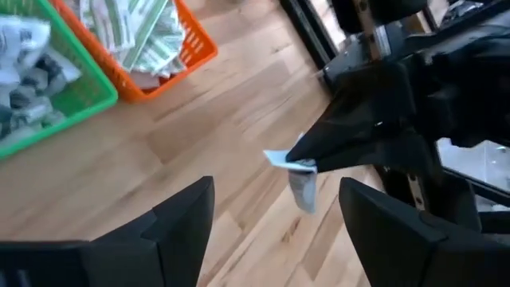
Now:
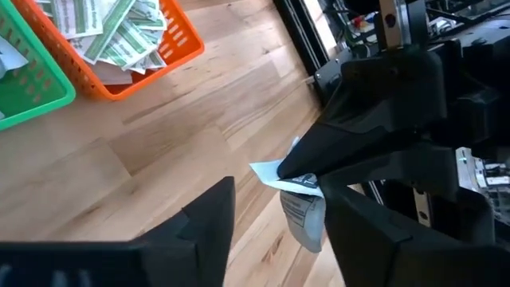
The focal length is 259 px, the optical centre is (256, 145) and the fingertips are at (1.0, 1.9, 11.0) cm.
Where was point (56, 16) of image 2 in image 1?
[99, 35]
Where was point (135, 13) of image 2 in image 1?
[159, 26]
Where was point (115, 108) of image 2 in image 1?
[148, 107]
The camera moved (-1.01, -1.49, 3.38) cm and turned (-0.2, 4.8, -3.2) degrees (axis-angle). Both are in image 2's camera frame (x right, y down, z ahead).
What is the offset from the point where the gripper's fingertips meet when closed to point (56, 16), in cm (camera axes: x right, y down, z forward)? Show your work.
In image 1: (99, 35)
Lens distortion: small
Corrected for the turn = (99, 35) rotated by (0.2, -4.8, 3.2) degrees = (74, 18)
Disparity in x = 74 − 56 = 18 px
Pixels from centre = 74 − 256 = -182 px
Depth = (focal length × move right − pixels from centre × move ahead) ÷ disparity = (259 × (-1.01) − (-182) × 3.38) ÷ 18 = (-261.59 − (-615.16)) ÷ 18 = 353.57 ÷ 18 = 19.6 cm
Right of the camera ≈ -15.4 cm
Down from the camera ≈ -9.9 cm
Offset = (right, down, depth) − fingertips = (-15.4, -9.9, 19.6) − (1.0, 1.9, 11.0) = (-16.4, -11.8, 8.6) cm
Would closing now pinch that exact spot? no
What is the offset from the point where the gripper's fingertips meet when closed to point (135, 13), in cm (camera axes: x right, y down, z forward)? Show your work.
In image 1: (159, 26)
Lens distortion: small
Corrected for the turn = (159, 26) rotated by (0.2, -4.8, 3.2) degrees = (140, 15)
Disparity in x = 140 − 135 = 5 px, too small to triangulate
Depth ≈ 21.0 cm
Right of the camera ≈ -10.0 cm
Down from the camera ≈ -10.9 cm
Offset = (right, down, depth) − fingertips = (-10.0, -10.9, 21.0) − (1.0, 1.9, 11.0) = (-11.0, -12.8, 10.0) cm
Would closing now pinch that exact spot? no
